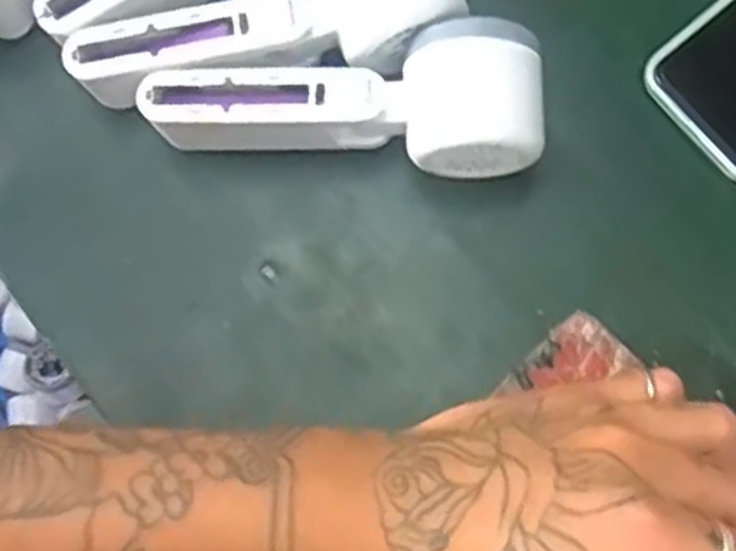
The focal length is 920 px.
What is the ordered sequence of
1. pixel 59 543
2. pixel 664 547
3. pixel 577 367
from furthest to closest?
pixel 577 367 → pixel 59 543 → pixel 664 547

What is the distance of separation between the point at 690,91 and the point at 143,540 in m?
0.298

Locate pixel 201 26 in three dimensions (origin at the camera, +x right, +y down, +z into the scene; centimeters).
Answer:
(-6.9, -10.4, 39.1)

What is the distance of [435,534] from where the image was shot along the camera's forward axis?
0.969 feet

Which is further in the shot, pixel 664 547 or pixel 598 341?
pixel 598 341

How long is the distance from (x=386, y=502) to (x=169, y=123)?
183mm

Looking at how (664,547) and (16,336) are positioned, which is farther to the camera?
(16,336)

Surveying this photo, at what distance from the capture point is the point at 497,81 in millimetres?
370

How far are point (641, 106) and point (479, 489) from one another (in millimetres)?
211

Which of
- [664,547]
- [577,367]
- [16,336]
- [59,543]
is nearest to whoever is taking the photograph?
[664,547]

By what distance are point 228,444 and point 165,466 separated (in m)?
0.022

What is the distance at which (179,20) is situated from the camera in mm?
394

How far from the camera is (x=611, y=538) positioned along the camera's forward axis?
10.99 inches

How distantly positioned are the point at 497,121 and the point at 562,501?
0.525 feet

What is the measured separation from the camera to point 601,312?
1.313 feet

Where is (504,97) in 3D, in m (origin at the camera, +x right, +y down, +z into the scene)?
(0.055, -0.072, 0.372)

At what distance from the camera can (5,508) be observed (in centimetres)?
31.5

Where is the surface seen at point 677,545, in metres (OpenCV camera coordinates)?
(0.096, 0.084, 0.281)

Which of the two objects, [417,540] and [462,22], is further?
[462,22]

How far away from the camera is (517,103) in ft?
1.228

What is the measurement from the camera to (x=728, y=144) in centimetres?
40.7

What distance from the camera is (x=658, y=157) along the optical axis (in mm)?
412

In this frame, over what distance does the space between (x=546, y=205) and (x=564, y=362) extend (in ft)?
0.282
